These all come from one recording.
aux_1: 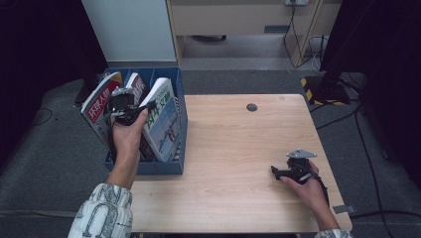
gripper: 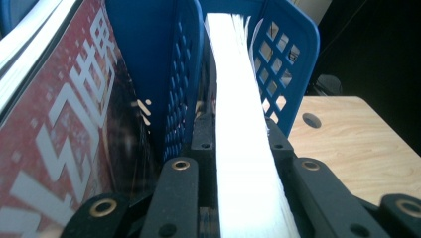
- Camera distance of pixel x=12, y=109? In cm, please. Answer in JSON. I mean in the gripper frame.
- {"estimate_cm": 6.5}
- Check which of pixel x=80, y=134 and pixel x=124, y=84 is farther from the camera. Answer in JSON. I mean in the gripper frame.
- {"estimate": "pixel x=124, y=84"}
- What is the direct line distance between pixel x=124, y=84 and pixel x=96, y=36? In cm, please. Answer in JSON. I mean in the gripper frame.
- {"estimate_cm": 5.8}
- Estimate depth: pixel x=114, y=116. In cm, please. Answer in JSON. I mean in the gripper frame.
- {"estimate_cm": 15.2}
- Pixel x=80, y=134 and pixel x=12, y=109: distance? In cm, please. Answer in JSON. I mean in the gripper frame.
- {"estimate_cm": 3.8}
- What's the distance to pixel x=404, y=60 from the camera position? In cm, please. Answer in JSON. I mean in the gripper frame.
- {"estimate_cm": 122.3}
